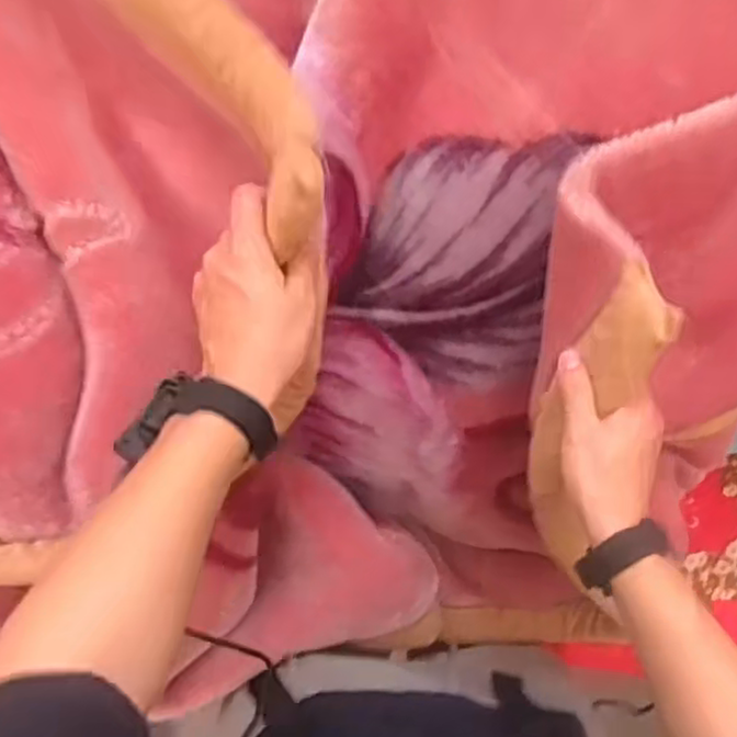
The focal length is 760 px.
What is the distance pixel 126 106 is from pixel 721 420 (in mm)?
520

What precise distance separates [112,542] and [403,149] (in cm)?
35.0

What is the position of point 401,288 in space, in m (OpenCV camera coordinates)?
(0.032, -0.060, 0.635)

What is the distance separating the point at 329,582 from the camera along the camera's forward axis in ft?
2.31

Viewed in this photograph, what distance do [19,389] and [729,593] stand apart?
80.0 centimetres

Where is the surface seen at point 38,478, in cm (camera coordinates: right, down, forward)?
(-24.1, 8.9, 62.1)

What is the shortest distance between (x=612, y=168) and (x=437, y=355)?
0.20 metres

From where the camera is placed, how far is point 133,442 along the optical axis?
521 millimetres

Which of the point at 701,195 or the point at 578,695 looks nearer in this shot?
the point at 701,195

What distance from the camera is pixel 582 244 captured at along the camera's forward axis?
50.7cm

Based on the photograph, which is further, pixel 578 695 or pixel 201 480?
pixel 578 695

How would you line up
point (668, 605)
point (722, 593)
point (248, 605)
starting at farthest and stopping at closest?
point (722, 593) → point (248, 605) → point (668, 605)

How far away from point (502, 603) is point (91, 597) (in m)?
0.55

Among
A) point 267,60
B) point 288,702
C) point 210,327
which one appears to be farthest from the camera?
point 288,702

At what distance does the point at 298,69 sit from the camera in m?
0.60

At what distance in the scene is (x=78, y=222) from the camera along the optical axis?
24.57 inches

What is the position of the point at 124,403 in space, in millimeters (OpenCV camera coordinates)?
(-175, 32, 613)

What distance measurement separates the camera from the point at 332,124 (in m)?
0.60

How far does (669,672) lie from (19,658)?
356 millimetres

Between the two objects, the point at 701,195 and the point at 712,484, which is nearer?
the point at 701,195

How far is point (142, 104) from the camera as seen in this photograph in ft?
2.10

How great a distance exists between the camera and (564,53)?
575mm

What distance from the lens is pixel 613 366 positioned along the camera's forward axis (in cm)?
47.6
